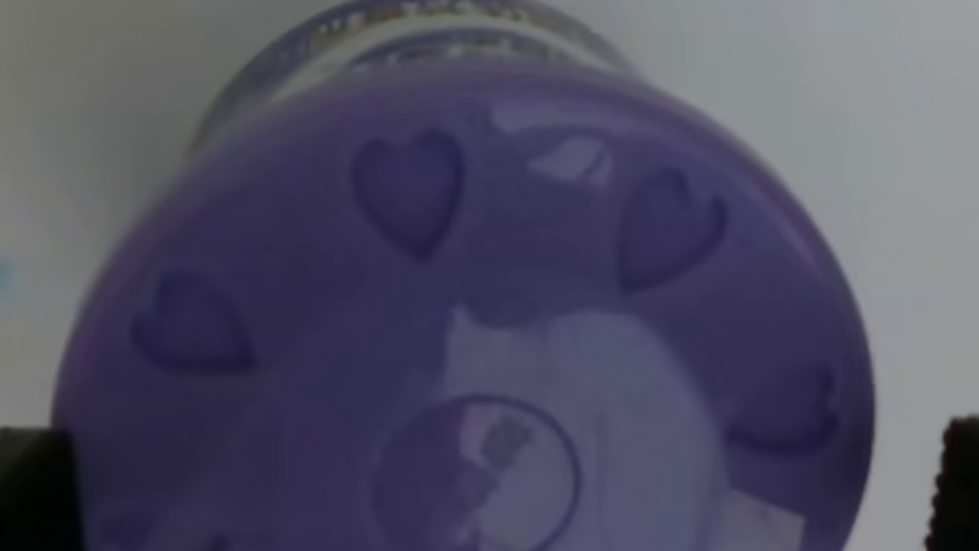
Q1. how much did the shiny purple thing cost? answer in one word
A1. unknown

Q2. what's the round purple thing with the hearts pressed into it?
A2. it looks like the plastic lid of a jar or tub.

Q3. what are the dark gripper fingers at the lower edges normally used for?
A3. they're used for grabbing and holding things.

